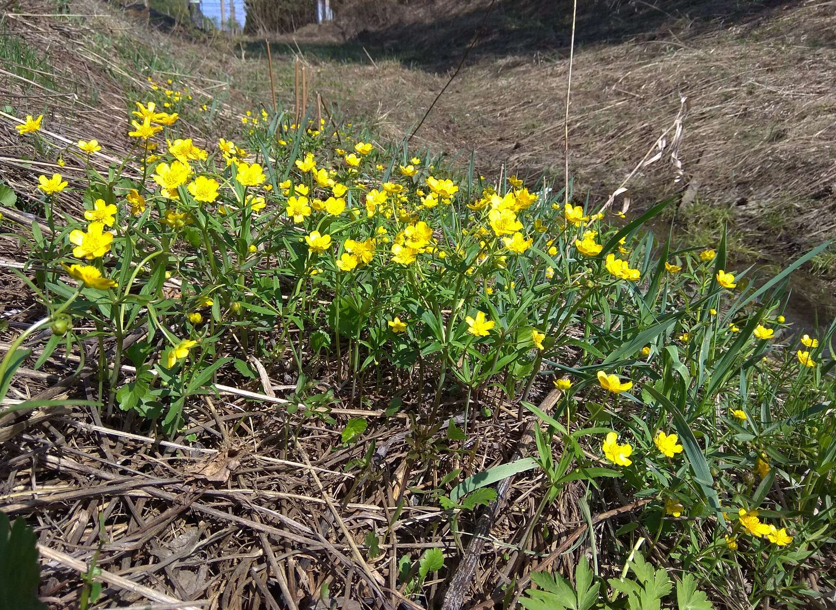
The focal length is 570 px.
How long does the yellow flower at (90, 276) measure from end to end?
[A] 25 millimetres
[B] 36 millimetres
A
